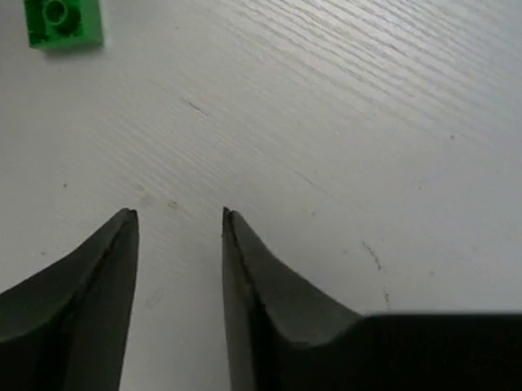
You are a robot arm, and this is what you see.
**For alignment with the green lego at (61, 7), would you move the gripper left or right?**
left

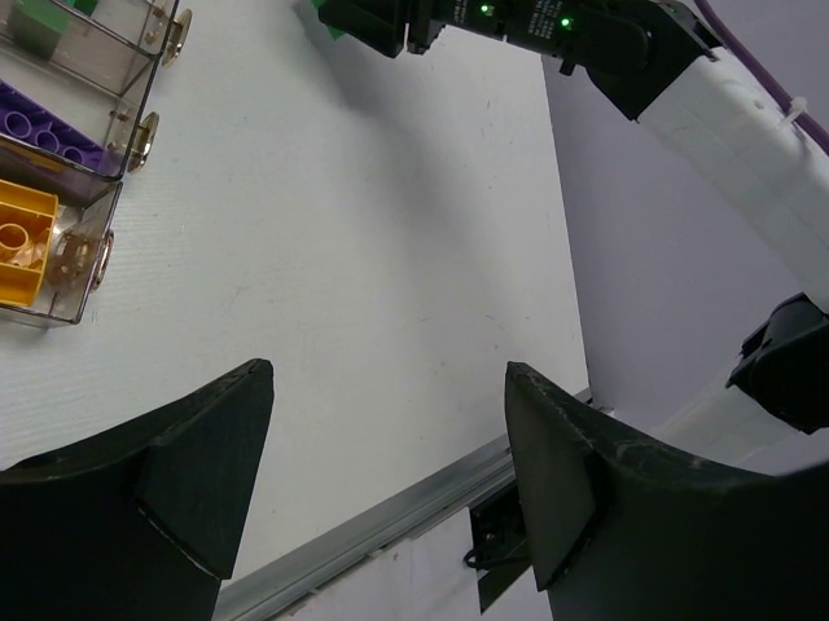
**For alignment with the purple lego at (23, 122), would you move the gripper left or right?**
left

